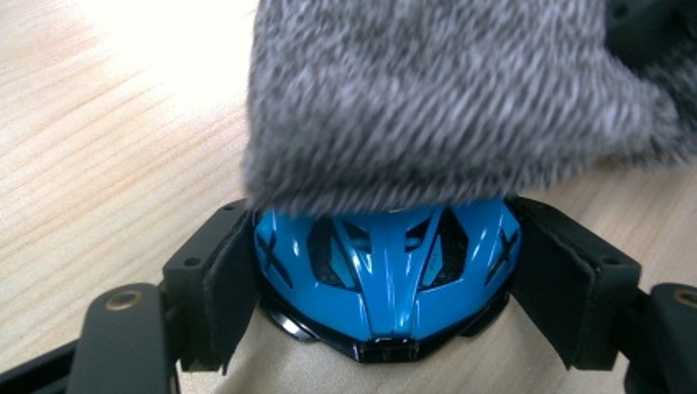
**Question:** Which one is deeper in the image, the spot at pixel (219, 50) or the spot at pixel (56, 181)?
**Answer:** The spot at pixel (219, 50)

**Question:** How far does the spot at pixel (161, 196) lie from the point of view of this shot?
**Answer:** 0.12 m

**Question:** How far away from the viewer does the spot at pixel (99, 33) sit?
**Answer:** 0.16 m

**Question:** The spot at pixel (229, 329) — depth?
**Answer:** 0.07 m

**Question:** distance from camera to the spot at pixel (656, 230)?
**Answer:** 0.11 m

